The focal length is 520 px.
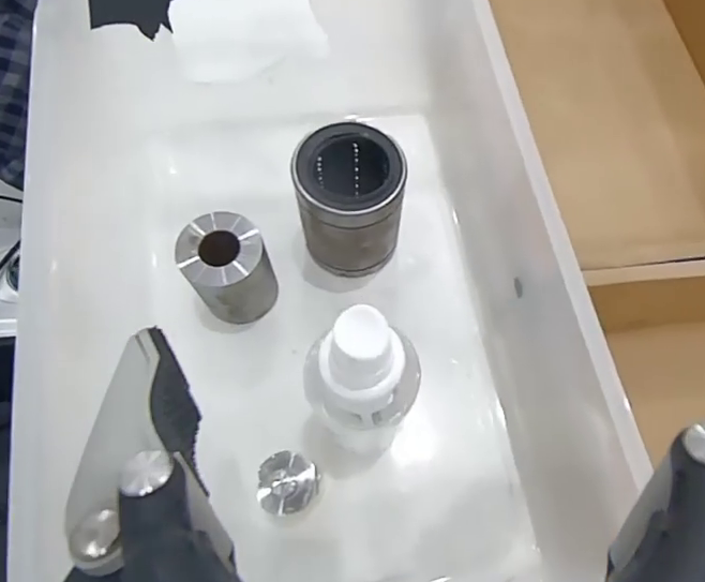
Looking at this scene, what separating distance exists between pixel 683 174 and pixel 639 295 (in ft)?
0.472

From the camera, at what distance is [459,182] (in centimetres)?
30.2

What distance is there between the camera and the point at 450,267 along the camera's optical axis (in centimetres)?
29.3

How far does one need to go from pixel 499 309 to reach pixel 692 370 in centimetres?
12.2

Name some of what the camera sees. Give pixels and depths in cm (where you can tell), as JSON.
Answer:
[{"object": "clear plastic bin", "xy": [534, 200]}, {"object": "white plastic fitting", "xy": [363, 376]}, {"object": "dark linear bearing", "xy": [349, 200], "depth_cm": 22.8}, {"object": "small silver knob", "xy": [287, 483], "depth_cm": 20.9}]

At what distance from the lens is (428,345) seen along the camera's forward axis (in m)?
0.276

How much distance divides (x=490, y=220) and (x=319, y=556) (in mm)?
182

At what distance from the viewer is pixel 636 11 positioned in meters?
0.367

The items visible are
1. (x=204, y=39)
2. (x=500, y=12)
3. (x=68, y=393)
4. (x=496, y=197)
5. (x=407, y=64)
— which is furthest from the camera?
(x=500, y=12)

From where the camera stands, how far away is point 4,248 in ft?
1.863

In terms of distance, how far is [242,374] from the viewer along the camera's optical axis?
0.273 m

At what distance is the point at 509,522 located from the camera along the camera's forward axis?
0.241 meters

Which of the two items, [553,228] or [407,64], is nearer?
[553,228]

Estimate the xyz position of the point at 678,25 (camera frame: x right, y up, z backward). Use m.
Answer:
(0.252, 0.212, -0.358)

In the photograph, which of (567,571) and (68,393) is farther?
(567,571)

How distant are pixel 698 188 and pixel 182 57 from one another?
320 mm

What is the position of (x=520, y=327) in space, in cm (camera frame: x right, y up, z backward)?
(7.7, -1.8, -23.5)

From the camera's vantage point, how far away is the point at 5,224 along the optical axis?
2.077 feet
